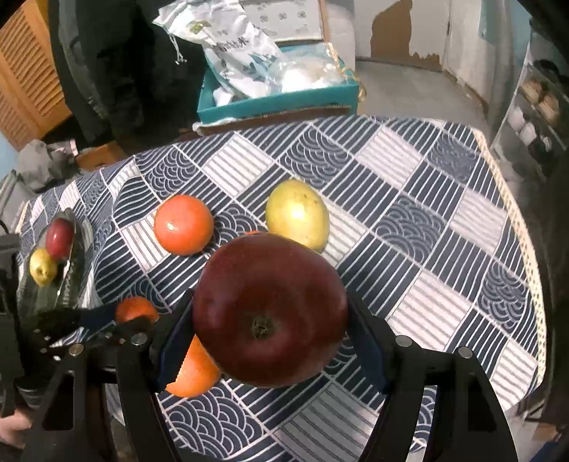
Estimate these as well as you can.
Ranking pixel (369, 275) and pixel (313, 400) by depth, the farther comes out as pixel (369, 275).
The distance between the lens and pixel (293, 258) is 8.6 cm.
Pixel (121, 350) lies at roughly 5.8 cm from the camera.
The image puts pixel (282, 383) at a depth of 8.0 cm.
